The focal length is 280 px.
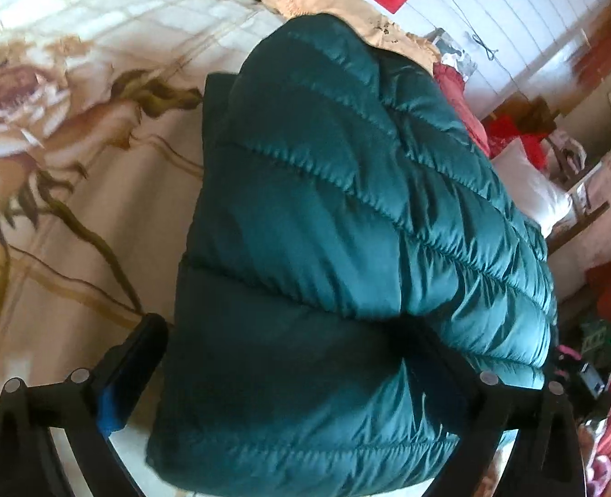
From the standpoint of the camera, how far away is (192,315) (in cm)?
8.1

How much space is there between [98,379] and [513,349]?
194 millimetres

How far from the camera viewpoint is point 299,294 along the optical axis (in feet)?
0.291

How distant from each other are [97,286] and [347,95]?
141 mm

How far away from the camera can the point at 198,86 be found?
0.618 feet

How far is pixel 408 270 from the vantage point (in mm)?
100

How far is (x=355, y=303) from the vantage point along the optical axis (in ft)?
0.307

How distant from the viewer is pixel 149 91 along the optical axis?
16.0cm

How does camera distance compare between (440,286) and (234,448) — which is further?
(440,286)

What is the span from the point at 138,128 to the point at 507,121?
144.6 centimetres

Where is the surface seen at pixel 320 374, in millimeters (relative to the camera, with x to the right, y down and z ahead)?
(5, 39, 81)

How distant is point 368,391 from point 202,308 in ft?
0.201

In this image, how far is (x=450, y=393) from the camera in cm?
6.6

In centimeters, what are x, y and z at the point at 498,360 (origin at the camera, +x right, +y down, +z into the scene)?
(11.0, 6.3, 12.1)

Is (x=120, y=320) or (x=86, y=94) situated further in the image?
(x=86, y=94)

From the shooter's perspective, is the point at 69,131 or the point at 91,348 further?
the point at 69,131

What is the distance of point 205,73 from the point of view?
0.203m

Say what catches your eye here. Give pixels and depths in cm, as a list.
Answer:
- teal quilted jacket [332, 240]: 9.0 cm
